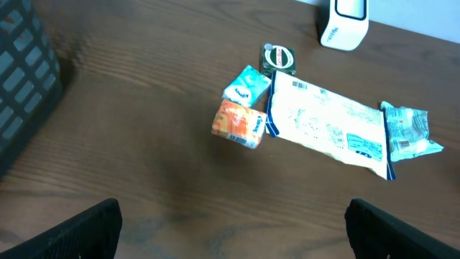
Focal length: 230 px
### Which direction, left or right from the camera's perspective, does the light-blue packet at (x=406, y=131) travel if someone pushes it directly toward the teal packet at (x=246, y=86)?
left

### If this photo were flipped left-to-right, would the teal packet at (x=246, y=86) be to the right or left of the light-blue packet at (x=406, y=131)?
right

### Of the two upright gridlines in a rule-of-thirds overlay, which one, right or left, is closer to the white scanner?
right

